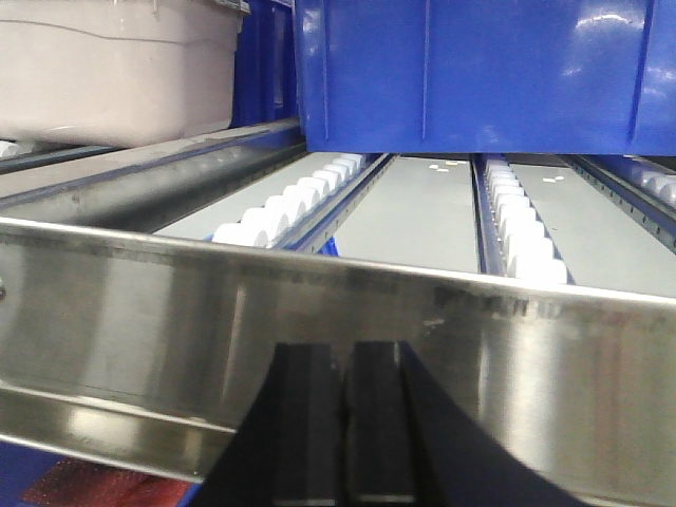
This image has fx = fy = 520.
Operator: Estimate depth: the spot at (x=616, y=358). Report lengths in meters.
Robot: Roughly 0.142 m
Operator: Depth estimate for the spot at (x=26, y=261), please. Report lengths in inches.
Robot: Roughly 7.1 in
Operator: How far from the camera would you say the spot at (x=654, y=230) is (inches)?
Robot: Roughly 15.3 in
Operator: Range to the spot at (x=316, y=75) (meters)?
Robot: Roughly 0.536 m
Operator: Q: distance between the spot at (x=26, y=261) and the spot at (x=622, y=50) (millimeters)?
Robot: Roughly 494 mm
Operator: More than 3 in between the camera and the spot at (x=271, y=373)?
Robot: Yes
